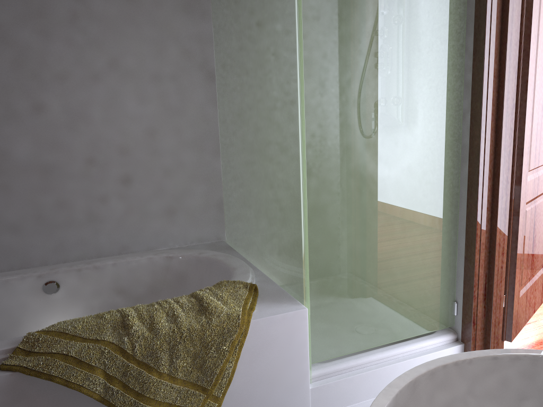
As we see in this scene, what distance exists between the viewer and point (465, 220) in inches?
77.5

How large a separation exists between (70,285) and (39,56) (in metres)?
1.07

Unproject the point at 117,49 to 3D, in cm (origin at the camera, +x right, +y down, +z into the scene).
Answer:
(-75, -75, 229)

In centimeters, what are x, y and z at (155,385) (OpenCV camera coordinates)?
(-37, 57, 148)

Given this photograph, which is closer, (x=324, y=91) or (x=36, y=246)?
(x=324, y=91)

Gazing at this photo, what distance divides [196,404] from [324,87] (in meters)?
1.16

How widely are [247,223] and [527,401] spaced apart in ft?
5.77

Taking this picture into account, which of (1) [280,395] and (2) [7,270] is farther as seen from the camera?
(2) [7,270]

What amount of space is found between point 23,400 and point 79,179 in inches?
46.8

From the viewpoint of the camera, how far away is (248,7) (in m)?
1.95

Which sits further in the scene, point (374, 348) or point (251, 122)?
point (374, 348)

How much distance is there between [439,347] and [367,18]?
1389 mm

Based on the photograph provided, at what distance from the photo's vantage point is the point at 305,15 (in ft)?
5.20

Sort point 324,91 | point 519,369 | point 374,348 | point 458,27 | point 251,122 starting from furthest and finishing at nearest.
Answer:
point 374,348
point 251,122
point 458,27
point 324,91
point 519,369

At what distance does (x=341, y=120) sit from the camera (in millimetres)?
1705

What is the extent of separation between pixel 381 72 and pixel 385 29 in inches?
6.1

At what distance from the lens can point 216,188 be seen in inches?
102

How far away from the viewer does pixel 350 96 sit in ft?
5.59

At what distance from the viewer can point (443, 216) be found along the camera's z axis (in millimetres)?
1967

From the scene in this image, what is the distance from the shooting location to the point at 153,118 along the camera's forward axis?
7.89ft

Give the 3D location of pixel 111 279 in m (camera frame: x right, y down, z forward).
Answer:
(-0.77, 0.37, 2.26)

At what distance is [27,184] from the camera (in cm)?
223

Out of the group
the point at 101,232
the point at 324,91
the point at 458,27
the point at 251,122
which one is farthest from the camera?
the point at 101,232
